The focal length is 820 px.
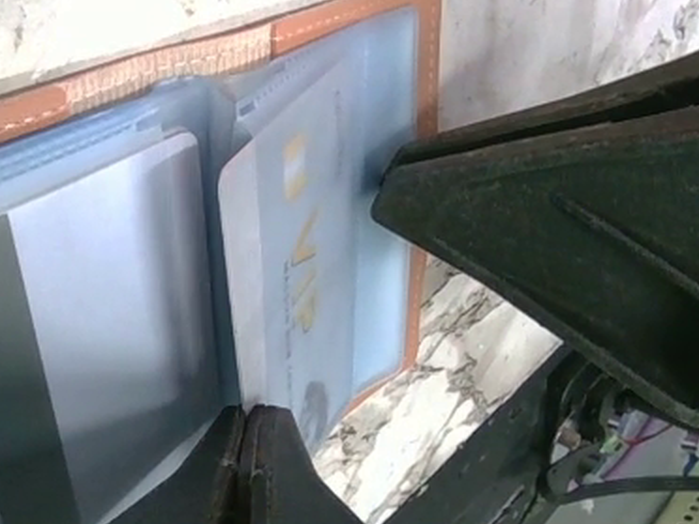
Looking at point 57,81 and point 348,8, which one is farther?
point 348,8

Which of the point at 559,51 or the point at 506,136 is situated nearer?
the point at 506,136

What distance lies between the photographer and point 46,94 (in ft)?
0.369

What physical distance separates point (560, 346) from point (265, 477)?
27.7cm

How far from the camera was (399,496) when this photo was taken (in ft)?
0.891

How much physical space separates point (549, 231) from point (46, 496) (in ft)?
0.352

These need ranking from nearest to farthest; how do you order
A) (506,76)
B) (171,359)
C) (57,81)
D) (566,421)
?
(57,81), (171,359), (506,76), (566,421)

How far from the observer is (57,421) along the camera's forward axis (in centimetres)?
12.1

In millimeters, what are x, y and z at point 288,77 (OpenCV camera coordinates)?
(-11, -33, 149)

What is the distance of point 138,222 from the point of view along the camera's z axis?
12.5cm

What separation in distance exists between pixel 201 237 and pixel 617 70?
209 millimetres

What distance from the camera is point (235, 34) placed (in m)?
0.141

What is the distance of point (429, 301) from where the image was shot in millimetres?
239

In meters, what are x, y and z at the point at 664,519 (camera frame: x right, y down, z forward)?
(0.294, 0.242, 0.769)

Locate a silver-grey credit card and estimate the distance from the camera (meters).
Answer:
(106,293), 0.123 meters

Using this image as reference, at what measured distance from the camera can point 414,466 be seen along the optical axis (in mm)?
272

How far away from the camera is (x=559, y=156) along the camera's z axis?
15.9 cm

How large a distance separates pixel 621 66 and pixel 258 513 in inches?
10.02
